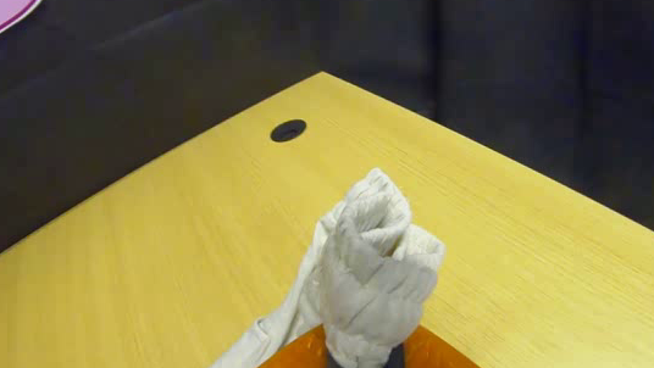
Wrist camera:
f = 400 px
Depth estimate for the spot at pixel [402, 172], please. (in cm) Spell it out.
thirty-six centimetres
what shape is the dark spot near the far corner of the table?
Round, looks oval from this angle
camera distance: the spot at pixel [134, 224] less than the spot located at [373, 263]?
no
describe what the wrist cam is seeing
A bunched-up white cloth held at the orange gripper, over a yellowish wood-grain table with a dark round inset and dark surroundings behind it.
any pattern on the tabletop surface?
Yes, it has a fine, straight wood grain running across it.
